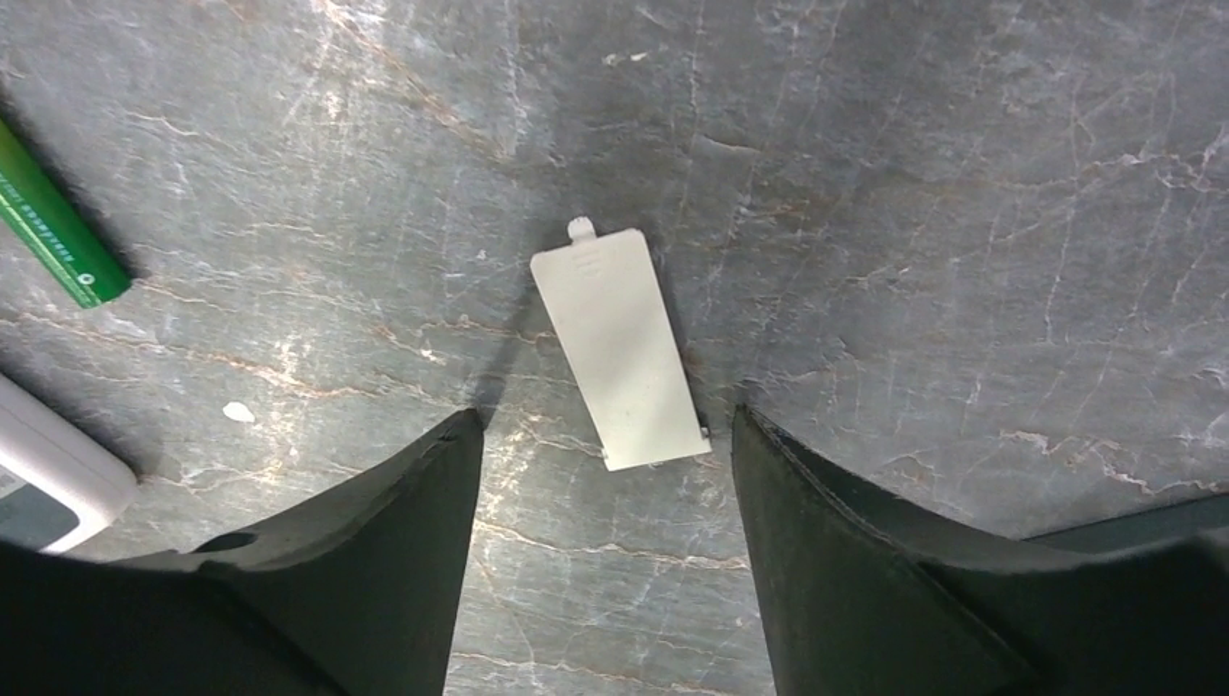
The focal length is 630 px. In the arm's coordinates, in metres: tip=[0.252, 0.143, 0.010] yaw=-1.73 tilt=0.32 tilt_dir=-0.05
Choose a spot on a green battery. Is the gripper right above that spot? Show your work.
Green battery: at (36, 210)
Spot straight below the gripper: (606, 414)
Error right in the picture: about -0.108 m
Error up in the picture: about 0.054 m
Picture right, in the arm's axes = (cos(yaw), sin(yaw)) = (cos(-1.73), sin(-1.73)) = (-0.159, -0.987)
Picture up, in the arm's axes = (-sin(yaw), cos(yaw)) = (0.987, -0.159)
Move = error right * picture right + error up * picture up = -0.108 * (-0.159, -0.987) + 0.054 * (0.987, -0.159) = (0.070, 0.098) m
Goal = tip + move = (0.252, 0.143) + (0.070, 0.098) = (0.322, 0.241) m
Length of the move = sqrt(0.070^2 + 0.098^2) = 0.120 m
Lined up (within 0.02 m)? 0.120 >= 0.02, so no
